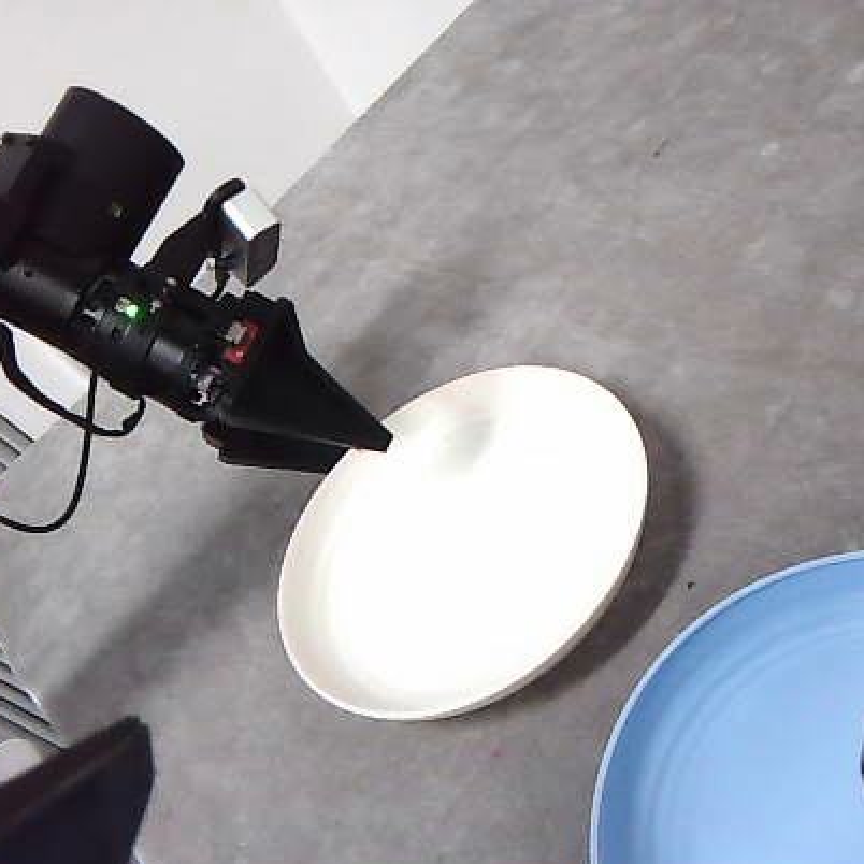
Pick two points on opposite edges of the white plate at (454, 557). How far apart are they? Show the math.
Actual size ~ 19.2 cm
Opposite edges: (310, 682), (622, 409)
Size in pixels = sqrt((622 - 310)**2 + (682 - 409)**2) = 415 px
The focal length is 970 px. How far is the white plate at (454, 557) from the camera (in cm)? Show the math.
Distance from the camera = focal length * actual size / size in pixels = 970 * 19.2 / 415 = 44.9 cm
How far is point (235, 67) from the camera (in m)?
1.349
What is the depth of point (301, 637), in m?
0.467
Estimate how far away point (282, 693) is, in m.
0.492
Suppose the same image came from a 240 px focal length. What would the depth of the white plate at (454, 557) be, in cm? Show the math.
Distance from the camera = focal length * actual size / size in pixels = 240 * 19.2 / 415 = 11.1 cm
